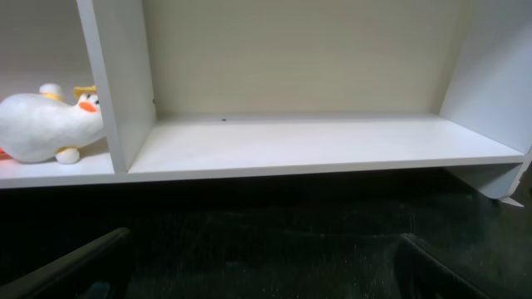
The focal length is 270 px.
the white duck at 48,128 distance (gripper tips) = 30cm
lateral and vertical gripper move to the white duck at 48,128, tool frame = 23cm to the left / 4cm down
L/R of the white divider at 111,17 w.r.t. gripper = left
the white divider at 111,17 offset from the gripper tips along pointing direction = 23cm
